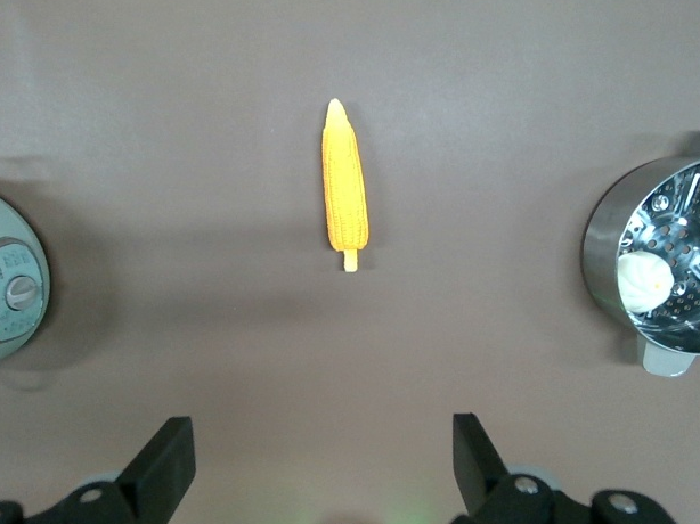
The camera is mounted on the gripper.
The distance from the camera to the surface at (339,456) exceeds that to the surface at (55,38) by 0.122m.
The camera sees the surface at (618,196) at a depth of 0.539m.
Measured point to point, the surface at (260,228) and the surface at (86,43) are 0.303m apart.
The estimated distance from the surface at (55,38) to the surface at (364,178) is 0.409m.
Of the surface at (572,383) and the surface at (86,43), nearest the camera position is the surface at (86,43).
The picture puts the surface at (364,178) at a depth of 0.562m.
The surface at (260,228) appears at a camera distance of 0.578m.
